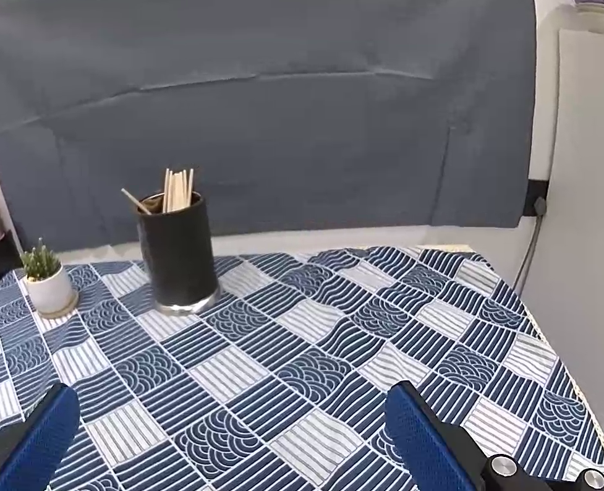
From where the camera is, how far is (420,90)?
2.170 feet

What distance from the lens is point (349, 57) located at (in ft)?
2.047

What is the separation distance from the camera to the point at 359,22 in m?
0.595

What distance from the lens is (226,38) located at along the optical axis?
1.920ft

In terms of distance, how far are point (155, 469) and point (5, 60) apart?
0.781 metres

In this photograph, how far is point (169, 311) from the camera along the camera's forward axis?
0.551 metres

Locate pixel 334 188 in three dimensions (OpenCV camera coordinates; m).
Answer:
(0.064, -0.111, 0.738)

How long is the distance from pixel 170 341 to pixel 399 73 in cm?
60.5

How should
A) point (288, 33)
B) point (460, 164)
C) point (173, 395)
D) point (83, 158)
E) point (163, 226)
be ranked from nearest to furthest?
point (173, 395), point (163, 226), point (288, 33), point (83, 158), point (460, 164)

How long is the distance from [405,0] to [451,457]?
2.394 feet

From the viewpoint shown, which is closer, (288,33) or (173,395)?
(173,395)

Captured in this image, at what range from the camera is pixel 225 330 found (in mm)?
522

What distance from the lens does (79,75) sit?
570 millimetres

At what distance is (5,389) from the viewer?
37.9 cm

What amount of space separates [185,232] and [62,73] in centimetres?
42.7

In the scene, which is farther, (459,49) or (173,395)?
(459,49)

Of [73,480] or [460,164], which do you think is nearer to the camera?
[73,480]

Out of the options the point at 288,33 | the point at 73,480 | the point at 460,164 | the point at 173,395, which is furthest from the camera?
the point at 460,164

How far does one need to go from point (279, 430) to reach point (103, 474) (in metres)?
0.197

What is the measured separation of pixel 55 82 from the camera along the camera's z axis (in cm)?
56.7

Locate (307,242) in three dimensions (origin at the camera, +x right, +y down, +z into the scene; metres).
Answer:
(0.012, -0.006, 0.786)

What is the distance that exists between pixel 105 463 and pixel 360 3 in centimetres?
78.4

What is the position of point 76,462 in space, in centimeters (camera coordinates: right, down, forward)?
(-23.5, 23.5, 30.8)
